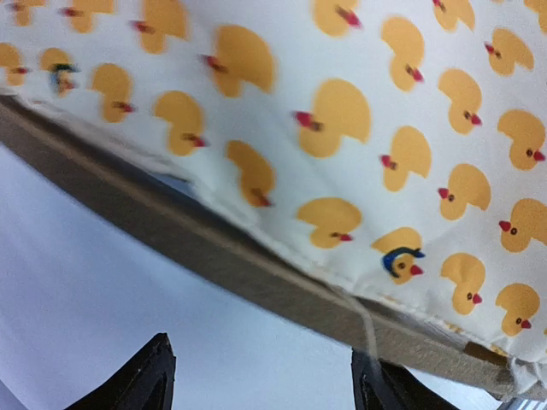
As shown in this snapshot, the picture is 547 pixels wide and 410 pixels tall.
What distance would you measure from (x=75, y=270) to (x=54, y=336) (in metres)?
0.067

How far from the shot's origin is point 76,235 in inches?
6.84

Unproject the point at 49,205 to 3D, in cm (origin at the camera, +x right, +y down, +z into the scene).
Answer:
(-15.9, 0.4, 17.3)

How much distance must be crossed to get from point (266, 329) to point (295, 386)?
0.051 m

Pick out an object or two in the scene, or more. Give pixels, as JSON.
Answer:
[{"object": "footboard", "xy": [214, 248]}, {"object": "cushion", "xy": [359, 128]}]

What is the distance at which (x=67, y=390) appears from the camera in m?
0.170

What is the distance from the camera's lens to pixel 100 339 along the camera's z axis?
6.79 inches

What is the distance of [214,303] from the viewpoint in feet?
0.575

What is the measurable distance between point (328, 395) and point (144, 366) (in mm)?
164

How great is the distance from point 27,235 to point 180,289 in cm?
13.3

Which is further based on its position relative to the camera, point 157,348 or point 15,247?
point 15,247

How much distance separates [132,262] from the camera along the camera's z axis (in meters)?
0.174

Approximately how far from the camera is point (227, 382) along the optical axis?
0.570 ft

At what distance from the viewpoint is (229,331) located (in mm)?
175

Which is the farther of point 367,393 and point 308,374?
point 308,374

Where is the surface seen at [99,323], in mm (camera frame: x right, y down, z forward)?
(-119, 88, 173)

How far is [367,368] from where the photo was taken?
0.076 meters
